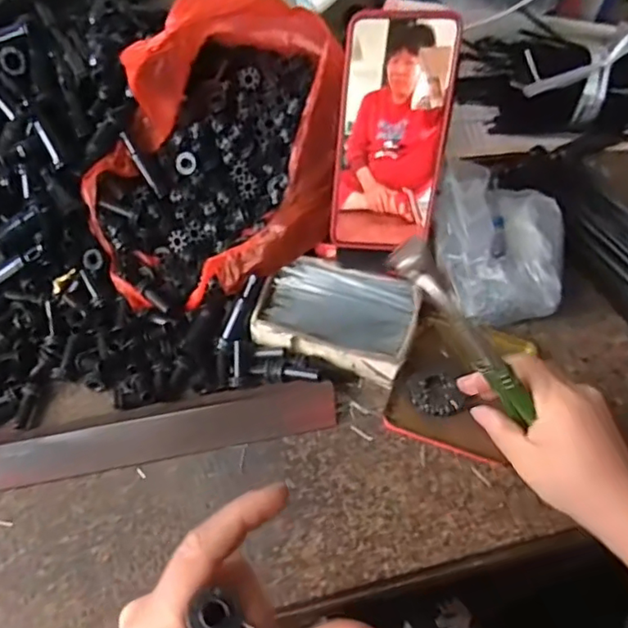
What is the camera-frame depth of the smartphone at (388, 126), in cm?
42.5
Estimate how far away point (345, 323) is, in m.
0.462
